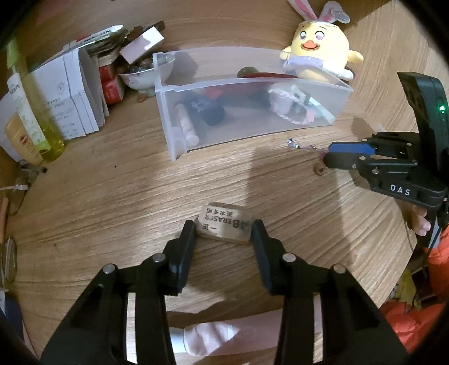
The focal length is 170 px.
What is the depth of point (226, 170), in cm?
16.5
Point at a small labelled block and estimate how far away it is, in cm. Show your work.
Location: (228, 225)
Edges: (221, 240), (227, 207)
Apparent size = sqrt((227 - 221)^2 + (240 - 207)^2) = 34 px
Physical size: about 2.5 cm
Distance from the camera = focal length * physical size / apparent size = 170 * 2.5 / 34 = 12.5 cm
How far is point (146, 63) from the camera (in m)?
0.207
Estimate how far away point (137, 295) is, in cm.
5.1
